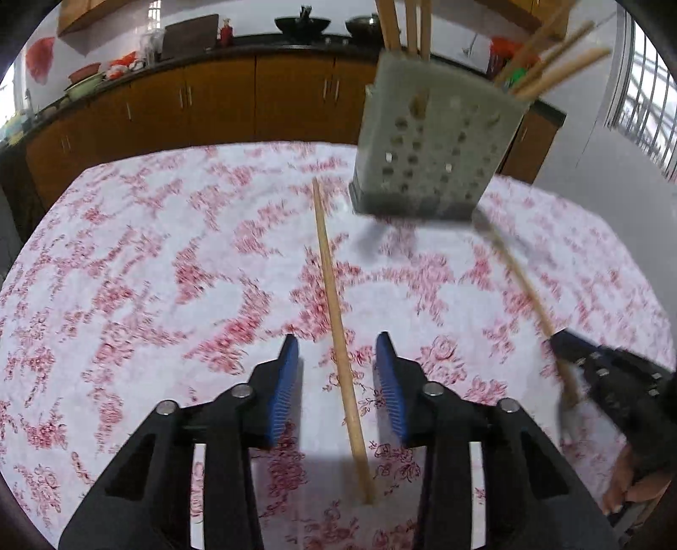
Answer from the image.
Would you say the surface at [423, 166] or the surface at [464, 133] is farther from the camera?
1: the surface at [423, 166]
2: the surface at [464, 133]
1: the surface at [423, 166]
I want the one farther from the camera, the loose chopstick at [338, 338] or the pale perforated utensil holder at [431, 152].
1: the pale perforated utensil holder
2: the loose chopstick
1: the pale perforated utensil holder
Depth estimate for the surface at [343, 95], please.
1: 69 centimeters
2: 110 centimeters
2: 110 centimeters
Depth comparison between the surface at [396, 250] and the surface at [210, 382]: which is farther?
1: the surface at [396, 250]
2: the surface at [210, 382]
1: the surface at [396, 250]
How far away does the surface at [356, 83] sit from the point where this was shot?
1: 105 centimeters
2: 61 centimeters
1: 105 centimeters
